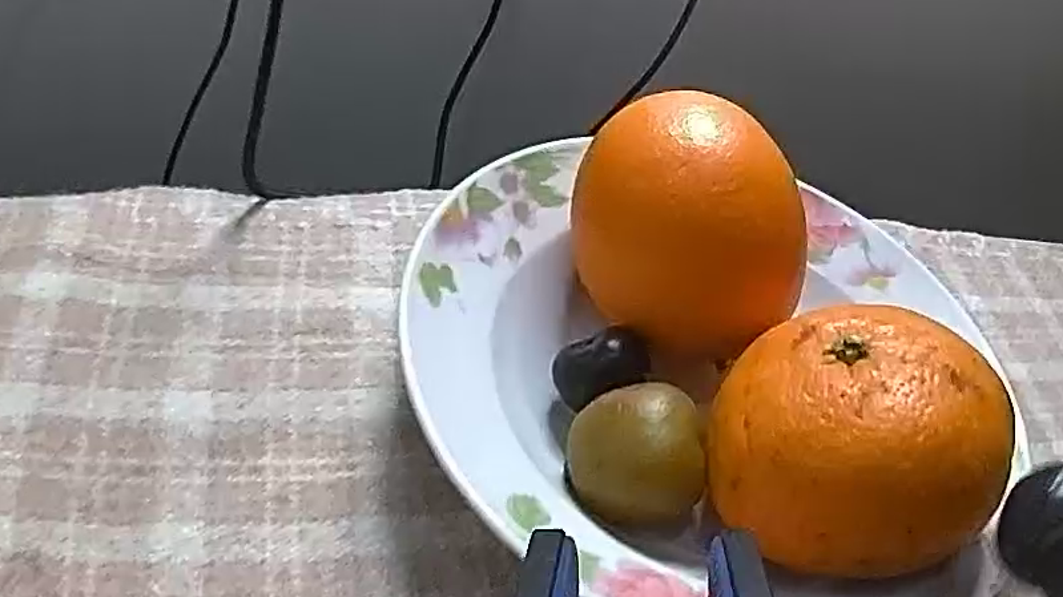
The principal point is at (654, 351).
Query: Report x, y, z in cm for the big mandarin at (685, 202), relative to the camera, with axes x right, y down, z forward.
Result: (1.0, -3.5, 19.6)
